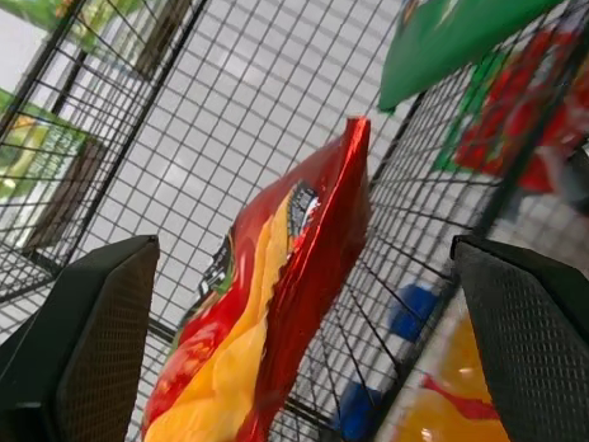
### Need depth of the point at (545, 441) from the camera. Answer in m.
0.077 meters

### Depth order question: does the point at (64, 290) come after the point at (481, 269) going away from the camera?
no

### Check: the point at (147, 244) nearer than 0.05 meters to camera?
no

### distance camera the point at (582, 433)
Answer in m.
0.069 meters

### What is the Euclidean distance between the point at (64, 290) and the point at (288, 276), in m?
0.050 meters

